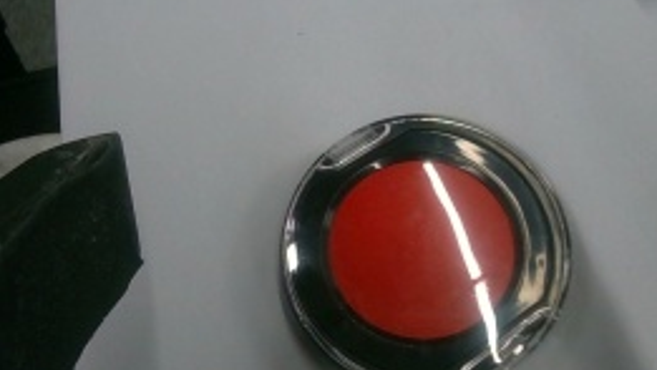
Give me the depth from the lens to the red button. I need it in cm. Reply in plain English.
The scene depth at the red button is 11.8 centimetres.
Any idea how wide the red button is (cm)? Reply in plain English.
The red button measures 4.0 centimetres across.
